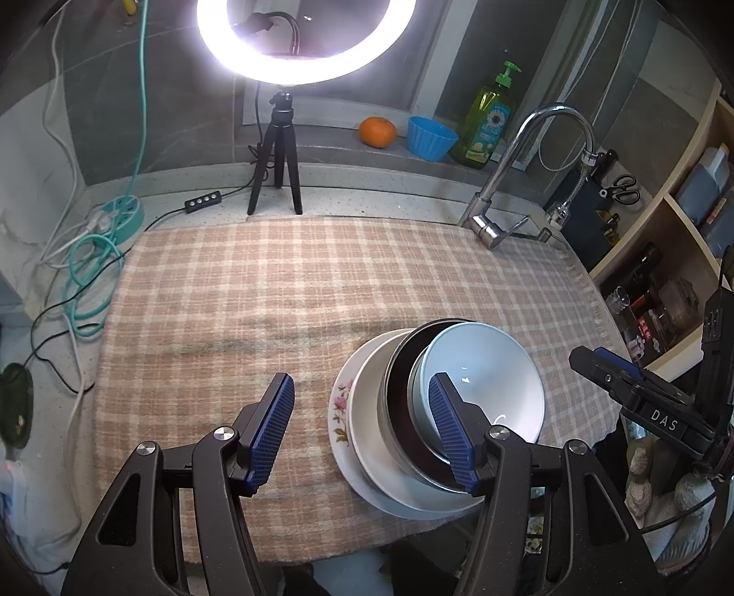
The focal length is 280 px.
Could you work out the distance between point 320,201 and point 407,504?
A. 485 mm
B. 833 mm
A
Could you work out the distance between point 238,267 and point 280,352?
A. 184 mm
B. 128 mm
B
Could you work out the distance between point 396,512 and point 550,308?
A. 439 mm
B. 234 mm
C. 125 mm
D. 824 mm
A
